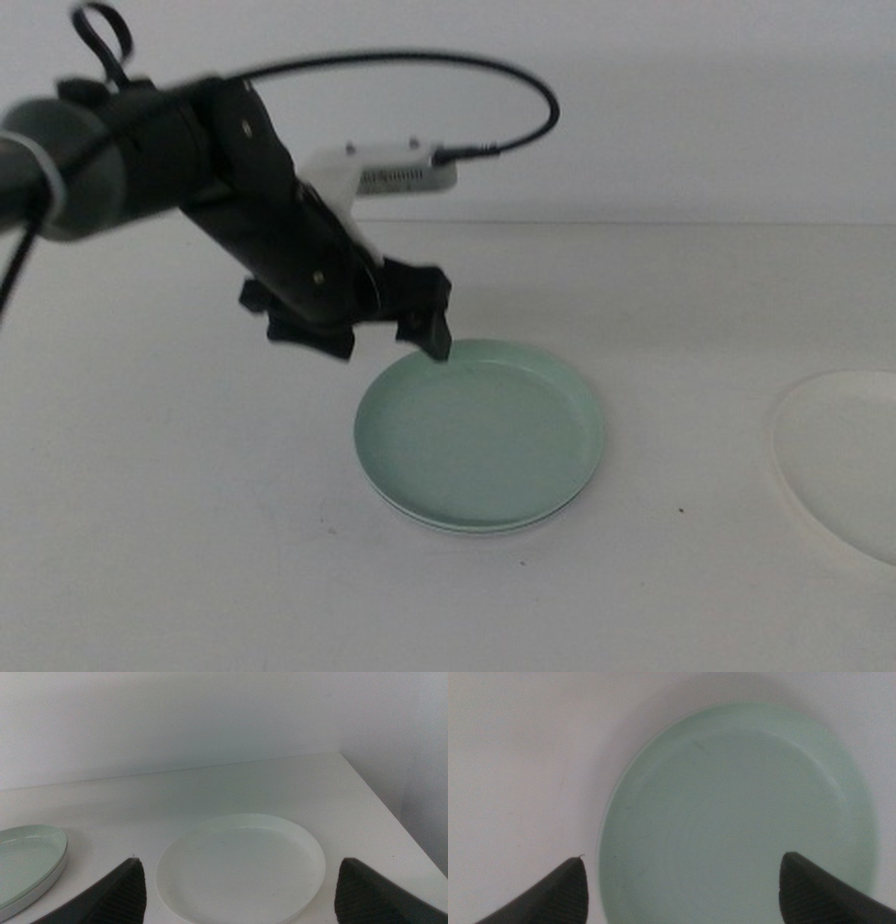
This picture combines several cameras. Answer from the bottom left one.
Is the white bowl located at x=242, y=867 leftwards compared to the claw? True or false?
False.
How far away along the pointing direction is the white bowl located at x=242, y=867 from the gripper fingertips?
Approximately 21.5 cm.
